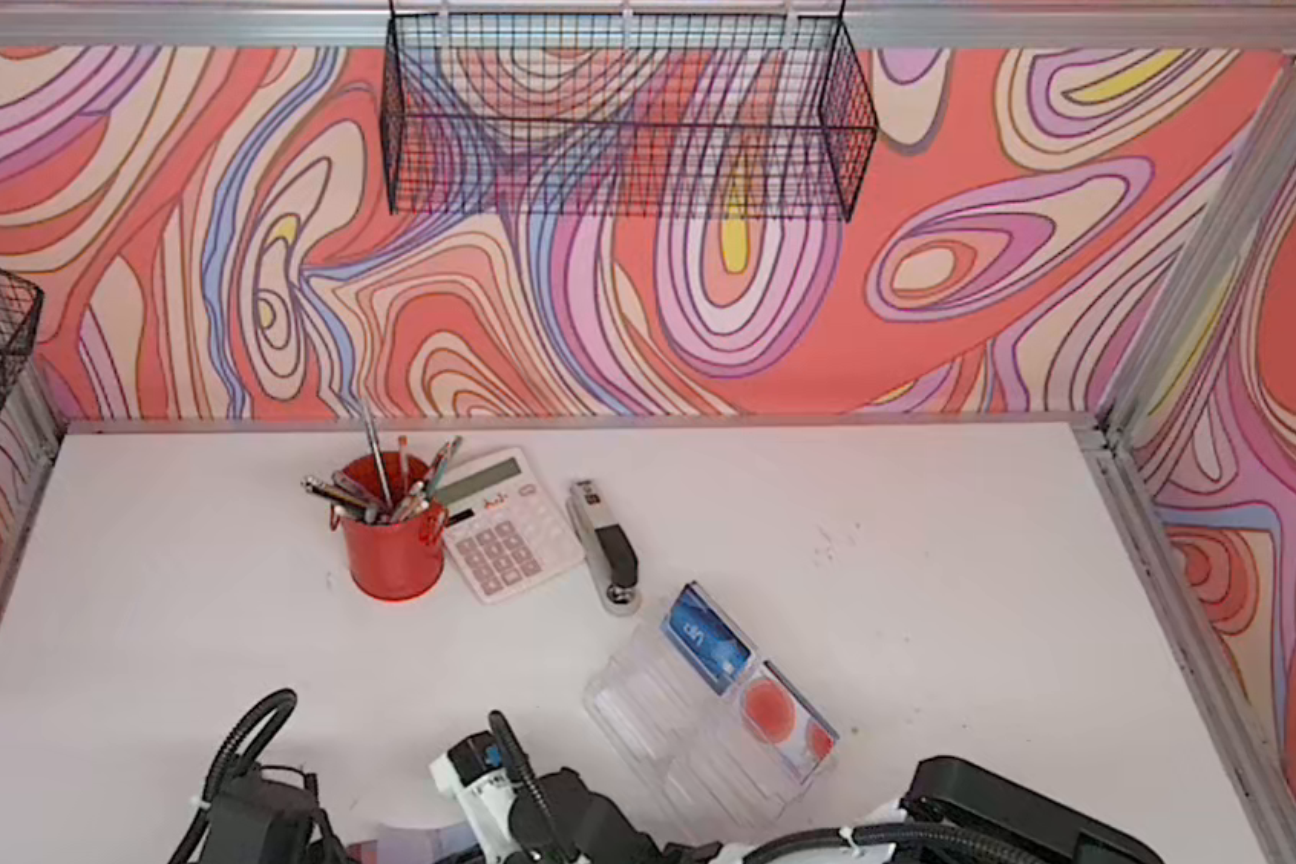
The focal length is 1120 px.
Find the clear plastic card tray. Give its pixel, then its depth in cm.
(725, 734), 92.6 cm
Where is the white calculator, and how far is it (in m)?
(518, 541), 1.114 m
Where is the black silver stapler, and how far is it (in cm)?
(615, 559), 105.5 cm
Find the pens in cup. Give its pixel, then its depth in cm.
(388, 497), 105.6 cm
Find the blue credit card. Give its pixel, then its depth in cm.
(699, 630), 95.4 cm
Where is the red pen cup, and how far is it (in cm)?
(391, 518), 98.9 cm
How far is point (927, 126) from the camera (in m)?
1.032
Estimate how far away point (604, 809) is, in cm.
69.8
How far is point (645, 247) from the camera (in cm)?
112.3
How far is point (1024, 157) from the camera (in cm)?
105.5
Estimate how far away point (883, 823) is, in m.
0.566
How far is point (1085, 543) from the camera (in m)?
1.153
